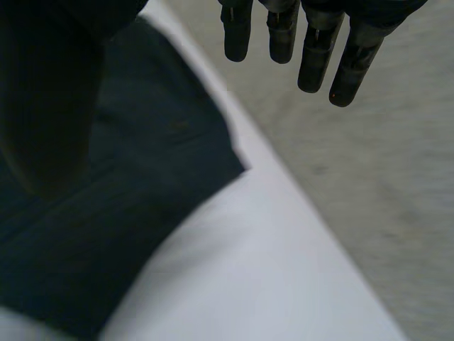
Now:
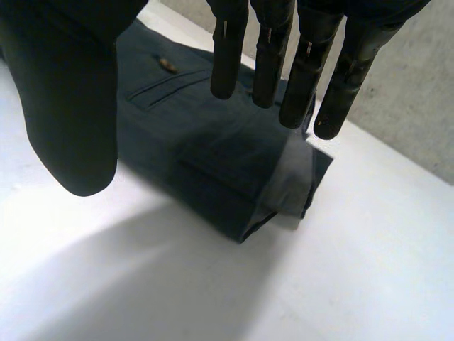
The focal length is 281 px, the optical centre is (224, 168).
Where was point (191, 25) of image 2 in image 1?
[193, 51]
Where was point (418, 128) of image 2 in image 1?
[347, 214]
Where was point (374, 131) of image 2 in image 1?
[313, 203]
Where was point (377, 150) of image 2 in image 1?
[306, 222]
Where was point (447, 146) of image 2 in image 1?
[363, 237]
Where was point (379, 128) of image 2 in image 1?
[317, 202]
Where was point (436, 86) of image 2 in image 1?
[369, 186]
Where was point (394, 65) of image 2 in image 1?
[344, 155]
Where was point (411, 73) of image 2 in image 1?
[354, 167]
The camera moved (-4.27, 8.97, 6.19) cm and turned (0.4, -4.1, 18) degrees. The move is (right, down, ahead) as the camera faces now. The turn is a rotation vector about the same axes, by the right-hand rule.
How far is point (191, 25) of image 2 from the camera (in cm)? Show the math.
In image 1: (193, 51)
Lens distortion: small
With the camera's turn undone = (193, 51) rotated by (-0.4, 4.1, -18) degrees = (179, 66)
Shift in y = 66 − 25 = 41 px
Pixels from centre = 66 − 168 = -102 px
Depth = (focal length × move down − pixels from centre × move ahead) / shift = (281 × 8.97 − (-102) × 6.19) / 41 = (2520.57 − (-631.38)) / 41 = 3151.95 / 41 = 76.9 cm
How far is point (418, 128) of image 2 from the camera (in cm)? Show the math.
In image 1: (347, 214)
Lens distortion: small
With the camera's turn undone = (347, 214) rotated by (-0.4, 4.1, -18) degrees = (381, 173)
Shift in y = 173 − 128 = 45 px
Pixels from centre = 173 − 168 = 5 px
Depth = (focal length × move down − pixels from centre × move ahead) / shift = (281 × 8.97 − 5 × 6.19) / 45 = (2520.57 − 30.95) / 45 = 2489.62 / 45 = 55.3 cm
